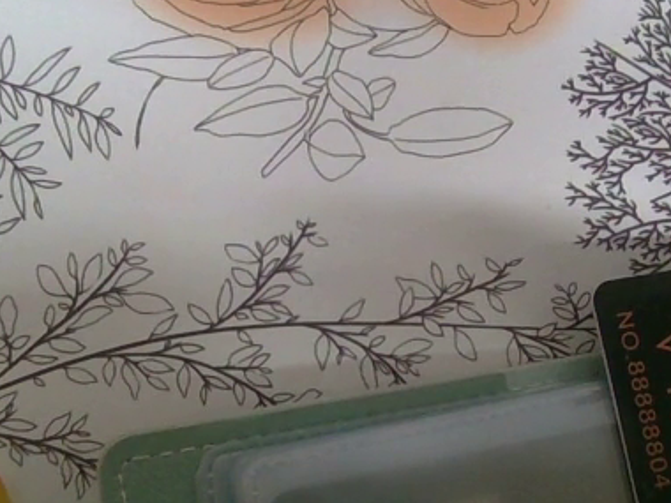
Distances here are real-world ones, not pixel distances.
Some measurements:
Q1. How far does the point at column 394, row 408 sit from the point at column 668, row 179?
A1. 2.4 inches

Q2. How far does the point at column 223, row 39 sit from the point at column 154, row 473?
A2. 2.6 inches

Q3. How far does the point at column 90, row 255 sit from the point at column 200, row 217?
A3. 0.7 inches

